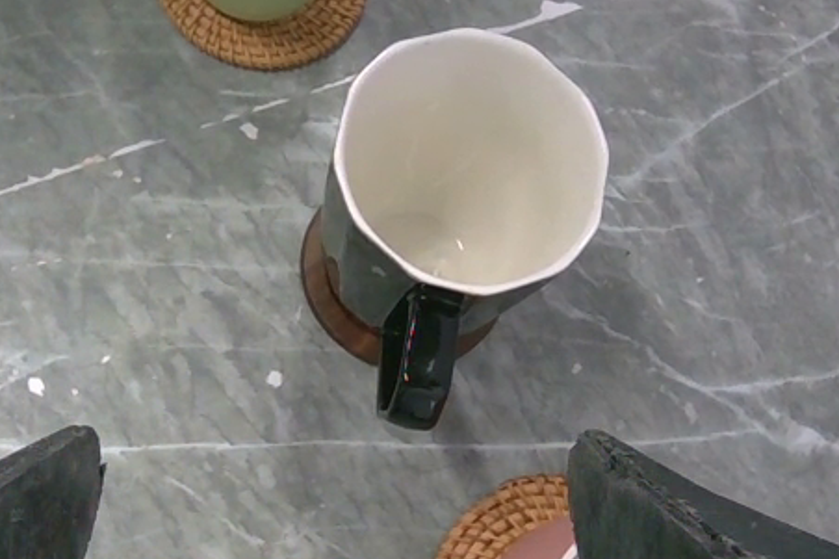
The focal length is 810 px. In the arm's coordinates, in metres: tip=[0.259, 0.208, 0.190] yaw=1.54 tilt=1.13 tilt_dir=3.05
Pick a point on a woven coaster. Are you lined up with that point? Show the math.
Woven coaster: pixel (526, 502)
Going straight down, the gripper lands at: (294, 508)
Error right in the picture ≈ 0.095 m
Error up in the picture ≈ 0.003 m
Picture right, in the arm's axes = (cos(yaw), sin(yaw)) = (cos(1.54), sin(1.54)) = (0.031, 1.000)
Picture up, in the arm's axes = (-sin(yaw), cos(yaw)) = (-1.000, 0.031)
Move = error right * picture right + error up * picture up = 0.095 * (0.031, 1.000) + 0.003 * (-1.000, 0.031) = (0.000, 0.095) m
Goal = tip + move = (0.259, 0.208) + (0.000, 0.095) = (0.259, 0.303) m
Distance to move = sqrt(0.000^2 + 0.095^2) = 0.095 m
Lined up (within 0.02 m)? 0.095 >= 0.02, so no
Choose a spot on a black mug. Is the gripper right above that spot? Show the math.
Black mug: pixel (466, 175)
Going straight down, the gripper lands at: (294, 508)
Error right in the picture ≈ 0.060 m
Error up in the picture ≈ 0.122 m
Picture right, in the arm's axes = (cos(yaw), sin(yaw)) = (cos(1.54), sin(1.54)) = (0.031, 1.000)
Picture up, in the arm's axes = (-sin(yaw), cos(yaw)) = (-1.000, 0.031)
Move = error right * picture right + error up * picture up = 0.060 * (0.031, 1.000) + 0.122 * (-1.000, 0.031) = (-0.120, 0.064) m
Goal = tip + move = (0.259, 0.208) + (-0.120, 0.064) = (0.139, 0.272) m
Distance to move = sqrt((-0.120)^2 + 0.064^2) = 0.136 m
Lined up (within 0.02 m)? 0.136 >= 0.02, so no
